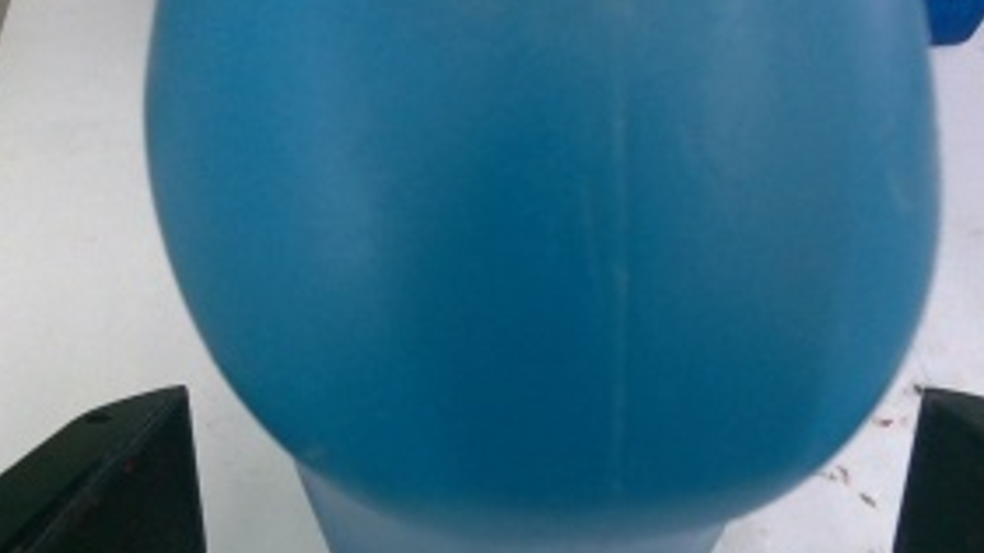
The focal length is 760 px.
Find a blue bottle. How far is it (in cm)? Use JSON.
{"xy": [544, 173], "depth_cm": 3.4}
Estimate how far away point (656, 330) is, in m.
0.036
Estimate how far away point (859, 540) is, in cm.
19.8
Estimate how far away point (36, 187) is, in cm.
25.3
